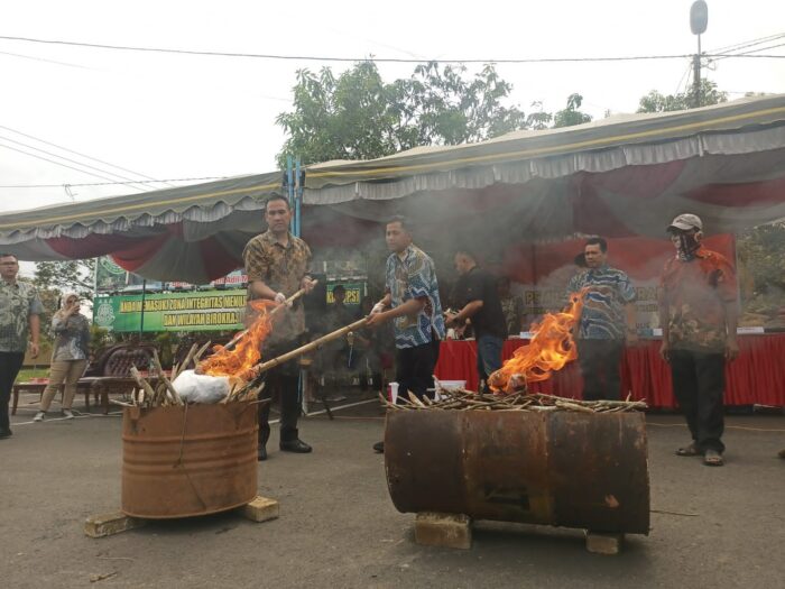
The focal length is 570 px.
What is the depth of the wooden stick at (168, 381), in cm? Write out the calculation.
Edges: (153, 350), (182, 404)
Physical size ~ 32.1 cm
Size in pixels = sqrt((182 - 153)**2 + (404 - 350)**2) = 61 px
Depth = focal length * physical size / size in pixels = 570 * 32.1 / 61 = 300.0 cm
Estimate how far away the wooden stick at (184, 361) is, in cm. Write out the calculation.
Edges: (198, 344), (170, 377)
Physical size ~ 26.7 cm
Size in pixels = sqrt((198 - 170)**2 + (377 - 344)**2) = 43 px
Depth = focal length * physical size / size in pixels = 570 * 26.7 / 43 = 353.9 cm
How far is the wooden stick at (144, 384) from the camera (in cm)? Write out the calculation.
Edges: (134, 366), (143, 401)
Physical size ~ 19.7 cm
Size in pixels = sqrt((143 - 134)**2 + (401 - 366)**2) = 36 px
Depth = focal length * physical size / size in pixels = 570 * 19.7 / 36 = 311.9 cm
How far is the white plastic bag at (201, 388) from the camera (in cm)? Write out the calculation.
Edges: (171, 385), (231, 387)
Physical size ~ 31.9 cm
Size in pixels = sqrt((231 - 171)**2 + (387 - 385)**2) = 60 px
Depth = focal length * physical size / size in pixels = 570 * 31.9 / 60 = 303.1 cm
